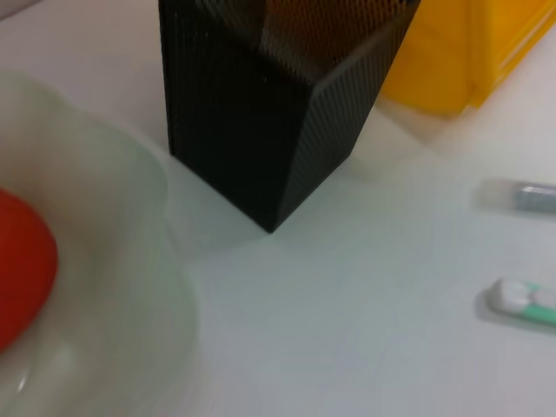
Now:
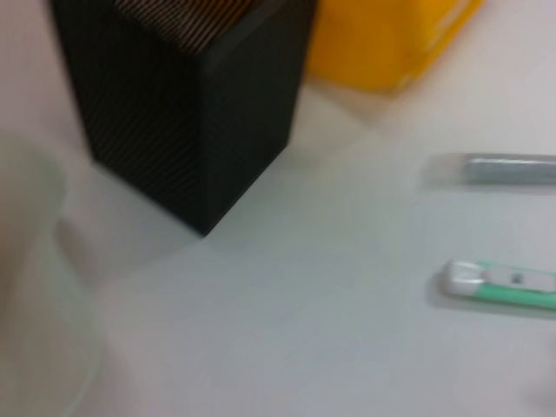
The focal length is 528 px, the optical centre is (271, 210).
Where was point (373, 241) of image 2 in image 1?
[426, 254]
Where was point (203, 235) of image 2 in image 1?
[269, 232]
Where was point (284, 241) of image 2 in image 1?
[343, 247]
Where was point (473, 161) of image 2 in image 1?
[524, 189]
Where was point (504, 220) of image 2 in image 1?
[549, 246]
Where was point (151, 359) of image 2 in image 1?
[218, 343]
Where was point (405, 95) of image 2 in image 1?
[461, 120]
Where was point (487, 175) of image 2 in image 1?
[537, 202]
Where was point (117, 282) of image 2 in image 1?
[189, 270]
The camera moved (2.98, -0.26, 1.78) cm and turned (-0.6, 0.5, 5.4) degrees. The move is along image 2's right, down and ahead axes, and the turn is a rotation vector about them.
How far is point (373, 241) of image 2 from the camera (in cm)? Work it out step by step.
Same point in image 1: (426, 254)
Lens distortion: small
Without the rotation = (426, 254) rotated by (0.6, -0.5, -5.4) degrees = (424, 234)
Parallax in x = 424 - 373 = 51 px
Pixels from centre = 424 - 271 = 153 px
Depth = (focal length * move right - pixels from centre * move ahead) / parallax = (528 * 2.98 - 153 * 1.78) / 51 = (1573.44 - 272.34) / 51 = 1301.1 / 51 = 25.5 cm
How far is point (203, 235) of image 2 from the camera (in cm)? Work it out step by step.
Same point in image 1: (269, 232)
Lens distortion: small
Without the rotation = (269, 232) rotated by (0.6, -0.5, -5.4) degrees = (266, 227)
Parallax in x = 266 - 203 = 63 px
Pixels from centre = 266 - 271 = -5 px
Depth = (focal length * move right - pixels from centre * move ahead) / parallax = (528 * 2.98 - (-5) * 1.78) / 63 = (1573.44 - (-8.9)) / 63 = 1582.34 / 63 = 25.1 cm
